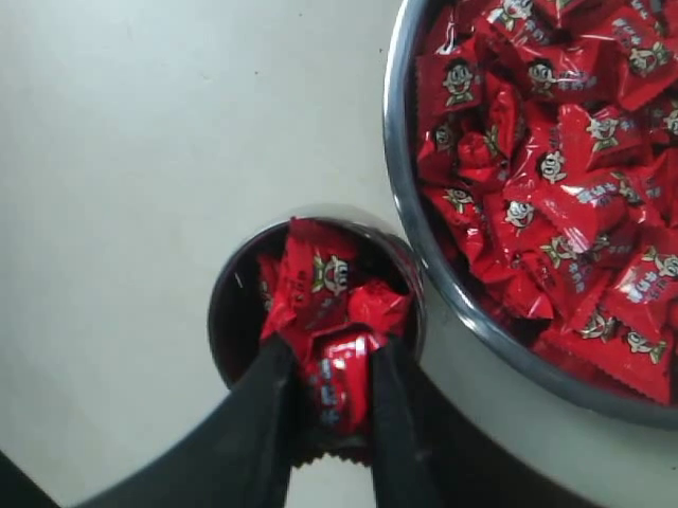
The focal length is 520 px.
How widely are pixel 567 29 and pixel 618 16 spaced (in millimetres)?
21

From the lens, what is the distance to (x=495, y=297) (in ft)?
0.694

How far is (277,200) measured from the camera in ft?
0.790

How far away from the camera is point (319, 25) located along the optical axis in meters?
0.236

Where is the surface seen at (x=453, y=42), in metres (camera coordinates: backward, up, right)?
(-0.212, 0.077, 0.047)

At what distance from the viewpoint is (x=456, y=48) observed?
0.210 meters

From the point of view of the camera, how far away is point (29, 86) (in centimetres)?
25.0

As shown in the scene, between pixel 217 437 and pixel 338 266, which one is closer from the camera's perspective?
pixel 217 437

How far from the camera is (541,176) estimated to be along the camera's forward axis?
214mm

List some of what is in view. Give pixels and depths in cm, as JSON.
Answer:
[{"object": "steel bowl", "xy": [415, 227], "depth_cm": 19.5}, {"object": "red candy", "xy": [340, 389], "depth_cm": 9.6}, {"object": "small steel cup", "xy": [227, 301], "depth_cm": 16.7}]

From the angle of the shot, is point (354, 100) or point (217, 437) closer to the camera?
point (217, 437)

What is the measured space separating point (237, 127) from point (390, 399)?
0.598 ft

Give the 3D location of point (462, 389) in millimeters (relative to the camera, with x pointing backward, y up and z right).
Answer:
(-235, -71, 56)

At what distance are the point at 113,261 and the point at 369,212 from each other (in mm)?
123

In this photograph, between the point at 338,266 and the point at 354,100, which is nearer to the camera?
the point at 338,266

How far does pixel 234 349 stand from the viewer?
168 mm

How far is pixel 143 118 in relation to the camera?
24.5 centimetres

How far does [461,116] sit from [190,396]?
17.6 cm
